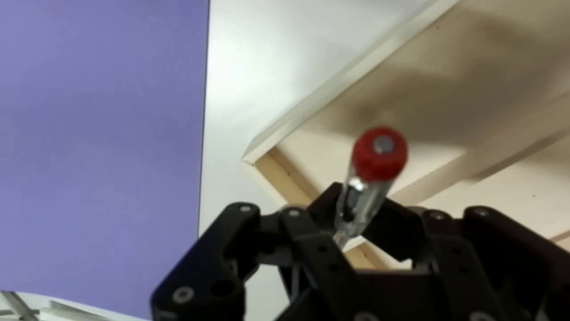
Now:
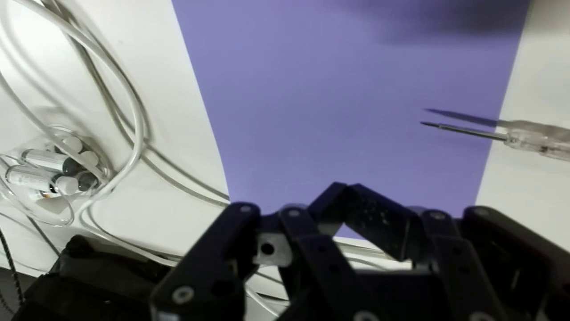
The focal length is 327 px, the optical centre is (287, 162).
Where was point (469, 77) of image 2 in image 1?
[164, 151]
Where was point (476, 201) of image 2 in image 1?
hidden
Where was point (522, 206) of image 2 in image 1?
hidden
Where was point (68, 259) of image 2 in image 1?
out of view
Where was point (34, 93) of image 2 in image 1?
out of view
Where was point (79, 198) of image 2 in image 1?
out of view
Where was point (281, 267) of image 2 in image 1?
on the gripper
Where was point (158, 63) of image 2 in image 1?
out of view
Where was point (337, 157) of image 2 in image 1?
[46, 208]
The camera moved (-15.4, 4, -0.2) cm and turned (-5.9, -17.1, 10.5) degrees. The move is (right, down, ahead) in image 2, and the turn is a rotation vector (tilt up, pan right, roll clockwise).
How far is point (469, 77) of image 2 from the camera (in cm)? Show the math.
Same point in image 1: (164, 151)
Lens distortion: small
With the camera's turn undone = (164, 151) rotated by (5.9, 17.1, -10.5) degrees = (263, 132)
Parallax in x = 263 − 469 = -206 px
Pixels from centre = 263 − 287 = -24 px
Depth = (focal length × move right − pixels from centre × move ahead) ÷ parallax = (327 × (-15.4) − (-24) × (-0.2)) ÷ (-206) = (-5035.8 − 4.8) ÷ (-206) = -5040.6 ÷ (-206) = 24.5 cm
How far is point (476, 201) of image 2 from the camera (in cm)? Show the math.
Same point in image 1: hidden, so can't triangulate
Estimated depth ≈ 30.9 cm
